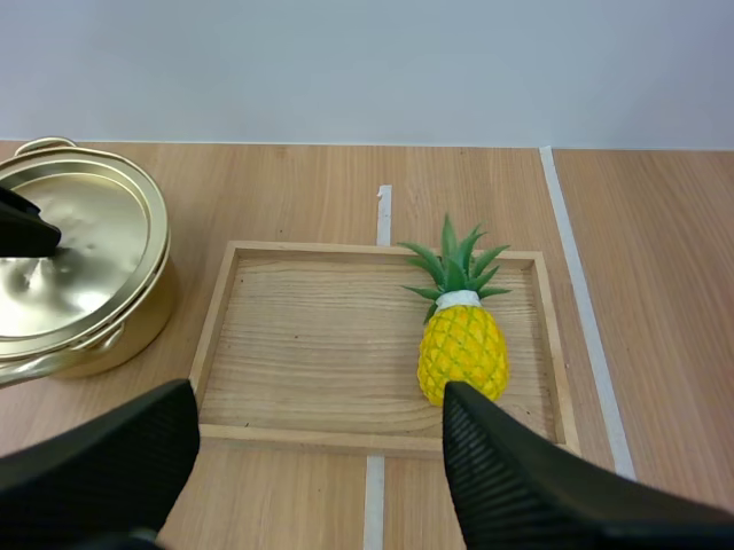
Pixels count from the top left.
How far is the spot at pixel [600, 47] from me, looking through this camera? About 36.8 centimetres.
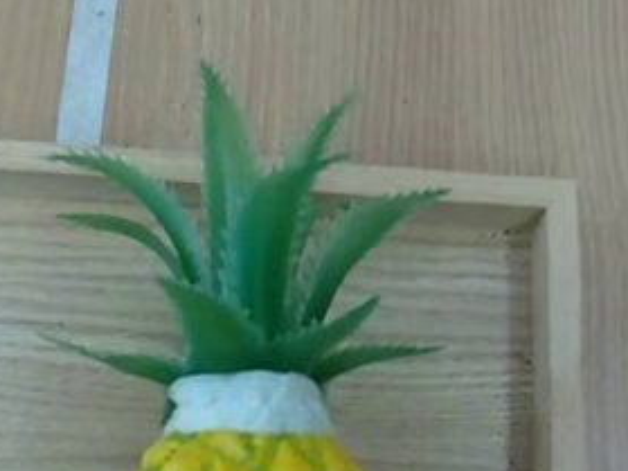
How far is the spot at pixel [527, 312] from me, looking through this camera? About 21.9 centimetres.
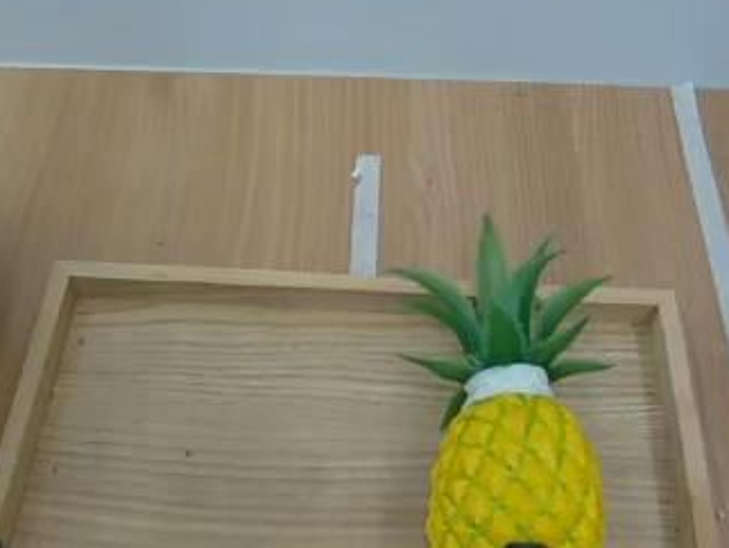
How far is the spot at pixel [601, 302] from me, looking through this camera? About 36.1 centimetres.
